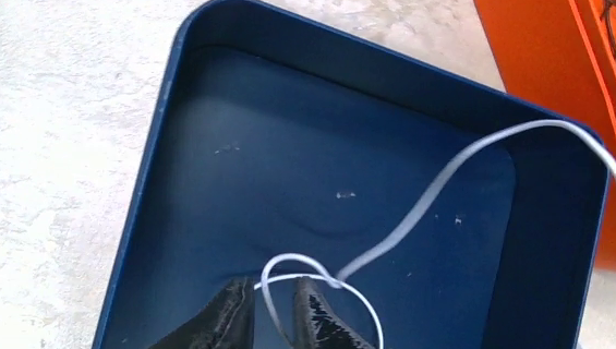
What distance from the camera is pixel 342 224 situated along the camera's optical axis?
0.224 metres

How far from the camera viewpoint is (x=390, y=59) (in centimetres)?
17.9

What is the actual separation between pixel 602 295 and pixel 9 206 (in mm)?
311

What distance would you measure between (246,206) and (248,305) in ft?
0.271

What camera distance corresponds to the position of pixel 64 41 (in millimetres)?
195

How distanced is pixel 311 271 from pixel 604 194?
130 mm

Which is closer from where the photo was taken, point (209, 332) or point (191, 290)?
point (209, 332)

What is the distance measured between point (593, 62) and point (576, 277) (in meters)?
0.094

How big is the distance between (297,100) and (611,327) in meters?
0.228

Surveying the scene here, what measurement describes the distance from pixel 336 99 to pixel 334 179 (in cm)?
3.8

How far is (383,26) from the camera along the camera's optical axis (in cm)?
23.9

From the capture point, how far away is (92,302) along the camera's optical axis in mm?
191

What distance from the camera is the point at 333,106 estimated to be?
0.740 feet

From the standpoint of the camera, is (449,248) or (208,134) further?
(449,248)

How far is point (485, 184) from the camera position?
0.248 meters

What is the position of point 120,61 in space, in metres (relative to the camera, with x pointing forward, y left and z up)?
(0.201, 0.080, 0.048)

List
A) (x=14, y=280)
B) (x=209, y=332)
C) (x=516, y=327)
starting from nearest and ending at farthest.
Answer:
(x=209, y=332) < (x=14, y=280) < (x=516, y=327)

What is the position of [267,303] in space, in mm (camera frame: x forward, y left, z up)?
(211, 19, -59)

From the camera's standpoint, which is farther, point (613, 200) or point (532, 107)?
point (613, 200)

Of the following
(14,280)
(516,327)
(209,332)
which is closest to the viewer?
(209,332)

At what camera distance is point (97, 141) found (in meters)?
0.196

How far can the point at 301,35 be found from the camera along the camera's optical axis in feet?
0.584

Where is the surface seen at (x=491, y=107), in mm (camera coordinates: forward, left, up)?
(204, -78, 28)
